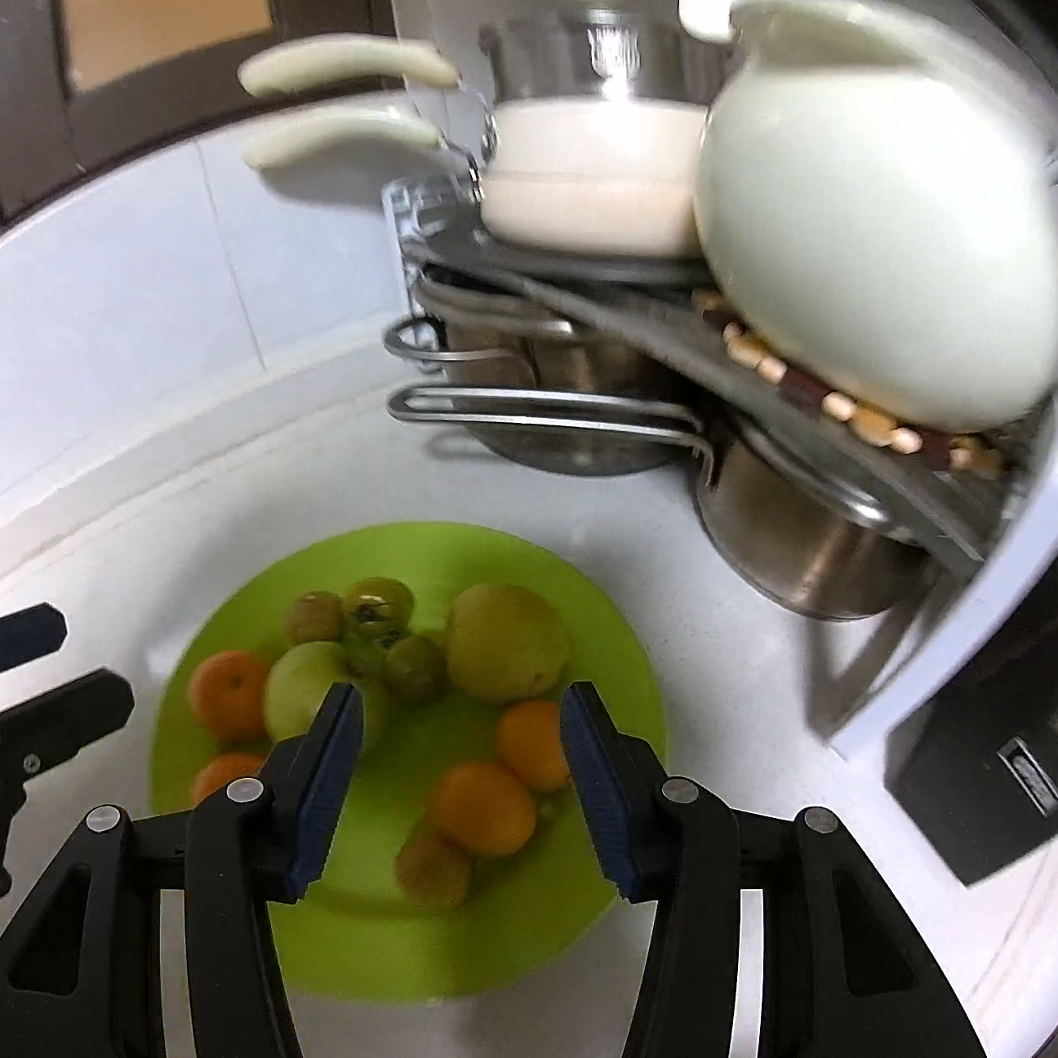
### Do you know how wide the yellow-green fruit at pixel <505, 639> is in mm?
46

### Tell me if the green fruit at pixel <379, 606> is wider than 60 mm. (yes/no)
no

### How far is the green fruit at pixel <379, 606> away from the white pot at pixel <837, 256> in mm?
212

### Which of the yellow-green fruit at pixel <505, 639> or the green fruit at pixel <379, 606> is the shorter distance from the camera?
yellow-green fruit

